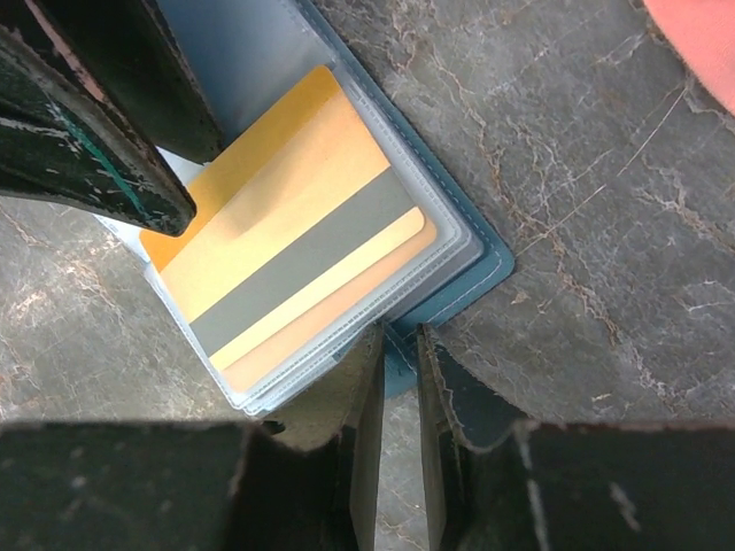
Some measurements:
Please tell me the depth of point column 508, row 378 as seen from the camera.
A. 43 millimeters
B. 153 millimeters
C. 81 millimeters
B
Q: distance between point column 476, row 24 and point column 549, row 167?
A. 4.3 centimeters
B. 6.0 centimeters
A
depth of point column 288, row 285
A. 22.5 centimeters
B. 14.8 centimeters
B
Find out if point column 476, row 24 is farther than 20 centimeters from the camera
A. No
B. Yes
A
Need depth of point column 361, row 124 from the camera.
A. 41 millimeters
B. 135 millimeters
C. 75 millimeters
B
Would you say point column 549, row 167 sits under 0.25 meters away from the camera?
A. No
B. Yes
B
